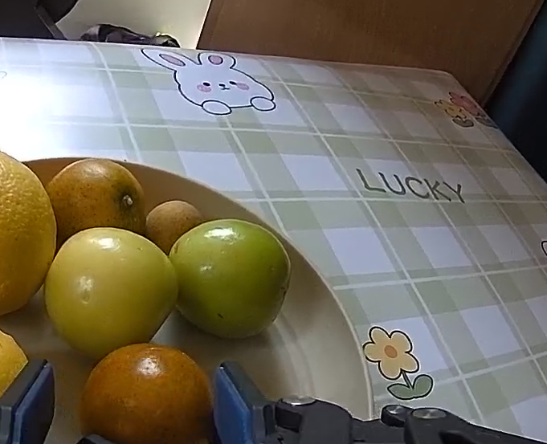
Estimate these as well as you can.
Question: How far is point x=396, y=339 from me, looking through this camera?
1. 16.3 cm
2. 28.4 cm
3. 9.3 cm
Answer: 2. 28.4 cm

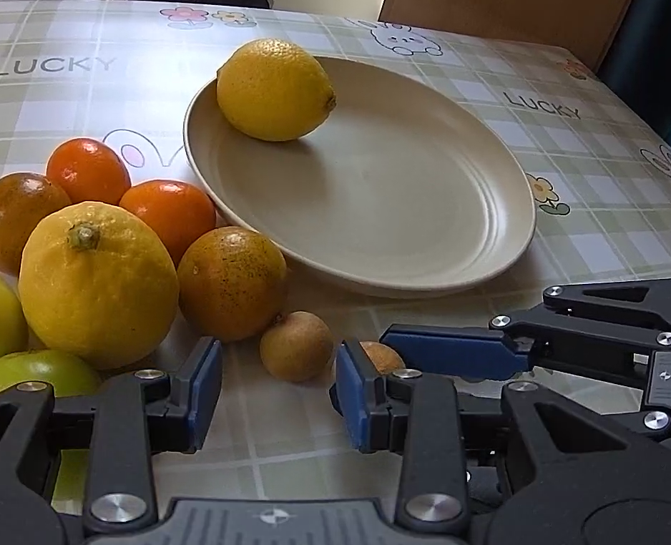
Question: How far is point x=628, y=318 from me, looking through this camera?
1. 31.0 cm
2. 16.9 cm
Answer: 2. 16.9 cm

